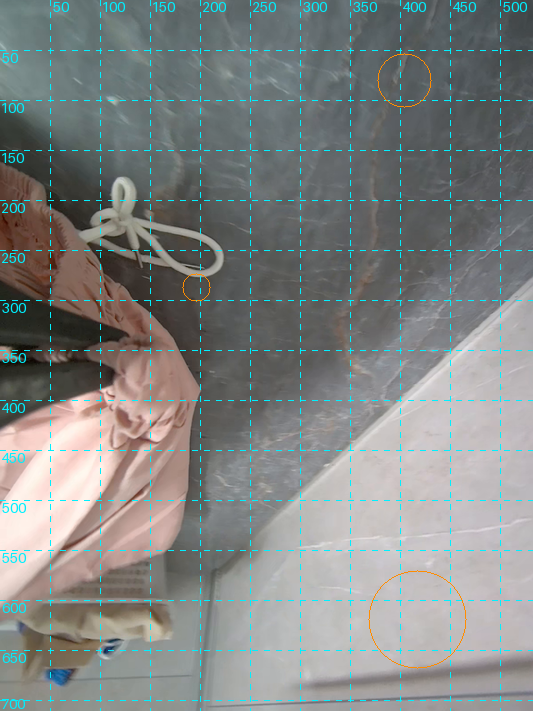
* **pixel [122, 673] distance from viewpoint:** 64.8 centimetres
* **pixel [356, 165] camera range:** 18.4 centimetres
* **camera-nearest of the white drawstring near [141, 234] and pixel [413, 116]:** Pixel [413, 116]
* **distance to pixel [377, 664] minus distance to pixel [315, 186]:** 10.1 centimetres
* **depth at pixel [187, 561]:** 69.7 centimetres
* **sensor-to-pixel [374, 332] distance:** 26.8 centimetres
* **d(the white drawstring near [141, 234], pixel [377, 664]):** 44.1 centimetres
